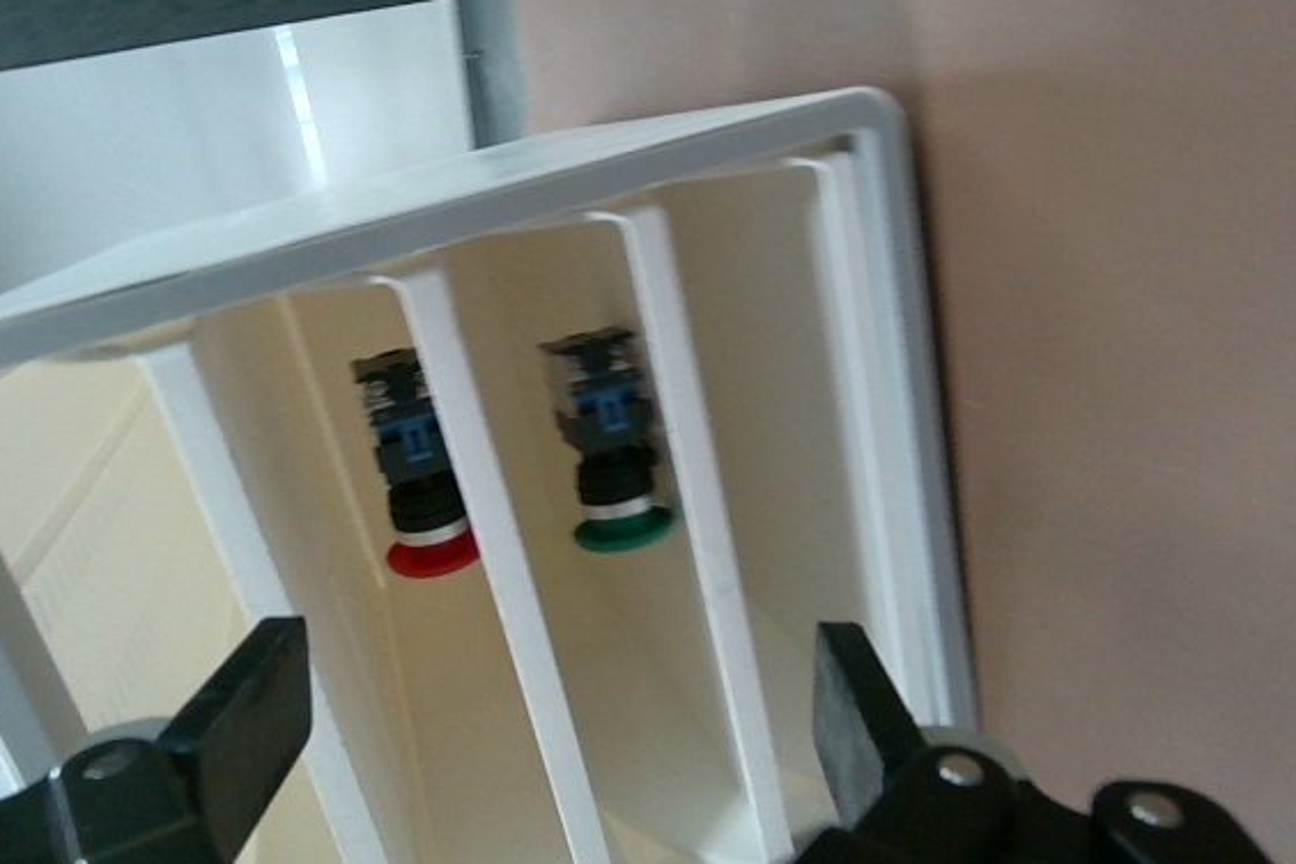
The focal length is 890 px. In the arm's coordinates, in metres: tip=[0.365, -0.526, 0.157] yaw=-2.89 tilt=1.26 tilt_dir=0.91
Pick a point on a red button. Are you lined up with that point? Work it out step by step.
Red button: at (419, 481)
Where the gripper would land, going straight down: (1200, 417)
Gap right in the image ≈ -0.134 m
Gap up in the image ≈ -0.086 m
Image right, in the arm's axes = (cos(yaw), sin(yaw)) = (cos(-2.89), sin(-2.89)) = (-0.969, -0.249)
Image up, in the arm's axes = (-sin(yaw), cos(yaw)) = (0.249, -0.969)
Move = gap right · image right + gap up · image up = -0.134 · (-0.969, -0.249) + (-0.086) · (0.249, -0.969) = (0.108, 0.117) m
New position = tip + move = (0.365, -0.526) + (0.108, 0.117) = (0.473, -0.409) m
Length of the move = √(0.108² + 0.117²) = 0.159 m
Lined up (within 0.02 m)? 0.159 ≥ 0.02, so no
